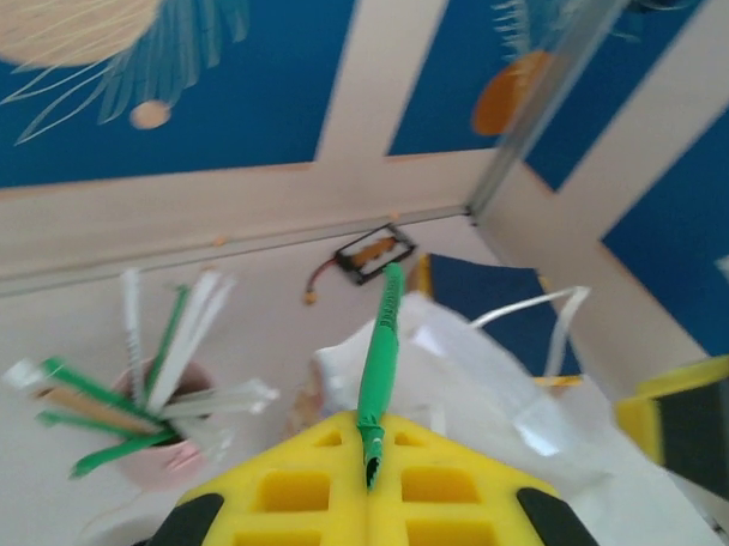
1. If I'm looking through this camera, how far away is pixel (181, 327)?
0.43 m
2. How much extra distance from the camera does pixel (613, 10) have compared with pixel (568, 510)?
0.63 m
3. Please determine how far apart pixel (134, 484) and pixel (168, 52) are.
0.45 m
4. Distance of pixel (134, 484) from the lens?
0.48 m
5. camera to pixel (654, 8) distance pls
0.65 m
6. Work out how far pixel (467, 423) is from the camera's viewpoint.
0.44 m
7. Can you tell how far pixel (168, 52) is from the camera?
0.48 m
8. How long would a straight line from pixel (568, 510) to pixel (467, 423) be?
0.40 m
